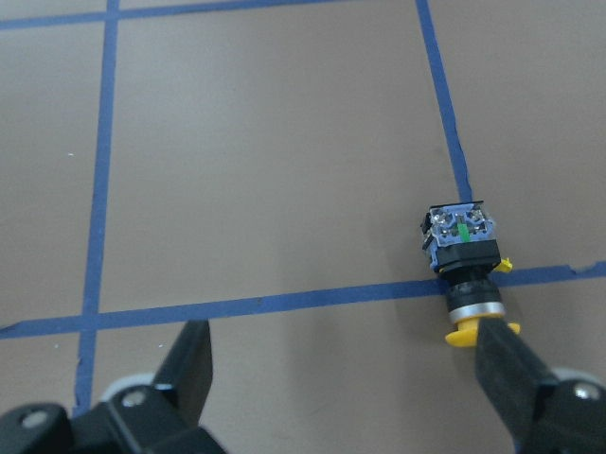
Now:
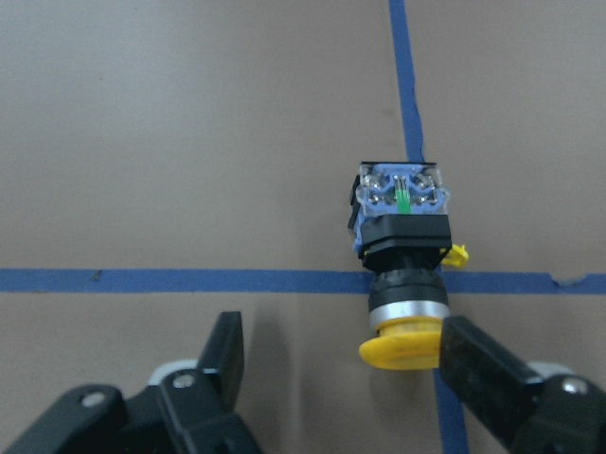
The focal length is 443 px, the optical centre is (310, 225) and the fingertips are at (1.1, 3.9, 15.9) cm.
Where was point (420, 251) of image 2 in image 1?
[479, 266]
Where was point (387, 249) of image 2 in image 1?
[457, 268]
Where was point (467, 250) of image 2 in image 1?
[511, 261]
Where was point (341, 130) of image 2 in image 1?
[405, 171]
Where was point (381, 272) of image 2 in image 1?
[455, 284]
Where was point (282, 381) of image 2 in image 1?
[393, 361]
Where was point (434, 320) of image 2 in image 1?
[494, 315]
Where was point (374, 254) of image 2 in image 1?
[448, 272]
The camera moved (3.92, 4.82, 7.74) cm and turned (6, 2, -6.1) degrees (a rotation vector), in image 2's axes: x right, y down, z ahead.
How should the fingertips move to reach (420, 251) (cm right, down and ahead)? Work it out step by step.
Same point in image 1: (479, 266)
Lens distortion: small
With the camera's turn undone = (479, 266) rotated by (-6, -2, 6.1) degrees = (456, 330)
Shift in y = 330 - 251 = 79 px
Pixels from centre = 330 - 225 = 105 px
Depth = (focal length × move down - pixels from centre × move ahead) / shift = (443 × 4.82 - 105 × 7.74) / 79 = (2135.26 - 812.7) / 79 = 1322.56 / 79 = 16.7 cm
Right of the camera = (x - centre x) × depth / focal length = (420 - 310) × 16.7 / 443 = 4.1 cm
Down from the camera = (y - centre y) × depth / focal length = (251 - 225) × 16.7 / 443 = 1.0 cm
Offset = (right, down, depth) - fingertips = (4.1, 1.0, 16.7) - (1.1, 3.9, 15.9) = (3.0, -2.9, 0.8) cm
Between the fingers? no
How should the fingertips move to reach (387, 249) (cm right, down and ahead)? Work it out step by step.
Same point in image 1: (457, 268)
Lens distortion: small
With the camera's turn undone = (457, 268) rotated by (-6, -2, 6.1) degrees = (435, 329)
Shift in y = 329 - 249 = 80 px
Pixels from centre = 329 - 225 = 104 px
Depth = (focal length × move down - pixels from centre × move ahead) / shift = (443 × 4.82 - 104 × 7.74) / 80 = (2135.26 - 804.96) / 80 = 1330.3 / 80 = 16.6 cm
Right of the camera = (x - centre x) × depth / focal length = (387 - 310) × 16.6 / 443 = 2.9 cm
Down from the camera = (y - centre y) × depth / focal length = (249 - 225) × 16.6 / 443 = 0.9 cm
Offset = (right, down, depth) - fingertips = (2.9, 0.9, 16.6) - (1.1, 3.9, 15.9) = (1.8, -3.0, 0.7) cm
Between the fingers? no
